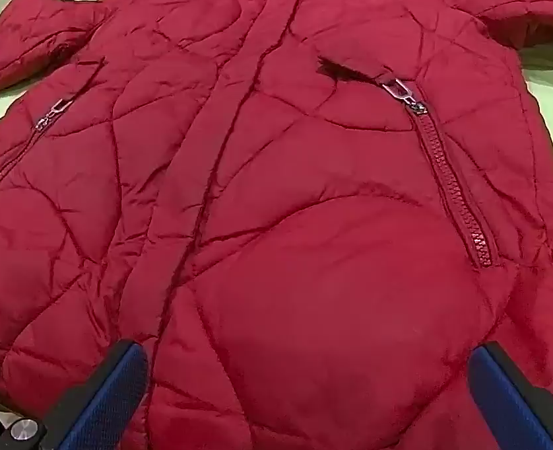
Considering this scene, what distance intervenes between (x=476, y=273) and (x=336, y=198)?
87mm

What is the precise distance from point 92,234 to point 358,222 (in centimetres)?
17.6

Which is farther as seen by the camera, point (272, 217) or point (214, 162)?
point (214, 162)

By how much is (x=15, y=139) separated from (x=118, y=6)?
0.727ft

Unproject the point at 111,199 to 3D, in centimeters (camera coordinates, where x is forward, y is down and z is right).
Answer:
(27.0, -1.8, -11.7)

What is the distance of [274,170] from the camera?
24.5 centimetres

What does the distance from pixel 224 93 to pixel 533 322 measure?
26.3 cm

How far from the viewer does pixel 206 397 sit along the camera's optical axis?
0.181 metres

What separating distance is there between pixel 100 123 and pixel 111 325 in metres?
0.177

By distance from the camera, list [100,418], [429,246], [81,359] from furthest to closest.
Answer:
[81,359] → [429,246] → [100,418]

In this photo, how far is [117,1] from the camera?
43.5 centimetres

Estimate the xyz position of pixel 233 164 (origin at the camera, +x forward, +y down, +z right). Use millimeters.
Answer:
(257, -39, -27)

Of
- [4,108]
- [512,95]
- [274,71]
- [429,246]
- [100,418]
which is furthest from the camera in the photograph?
[4,108]

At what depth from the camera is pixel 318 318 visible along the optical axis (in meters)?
0.175

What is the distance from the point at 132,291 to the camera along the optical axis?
22.9 cm

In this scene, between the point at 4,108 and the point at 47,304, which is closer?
the point at 47,304

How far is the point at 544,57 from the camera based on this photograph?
0.322 m

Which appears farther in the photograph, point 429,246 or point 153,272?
point 153,272

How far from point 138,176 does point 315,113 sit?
0.431 ft

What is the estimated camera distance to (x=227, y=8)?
40.7 centimetres

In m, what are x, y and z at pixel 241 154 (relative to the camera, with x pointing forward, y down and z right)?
(0.260, -0.045, -0.023)

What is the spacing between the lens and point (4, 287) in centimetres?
22.7

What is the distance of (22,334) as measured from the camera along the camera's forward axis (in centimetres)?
22.1
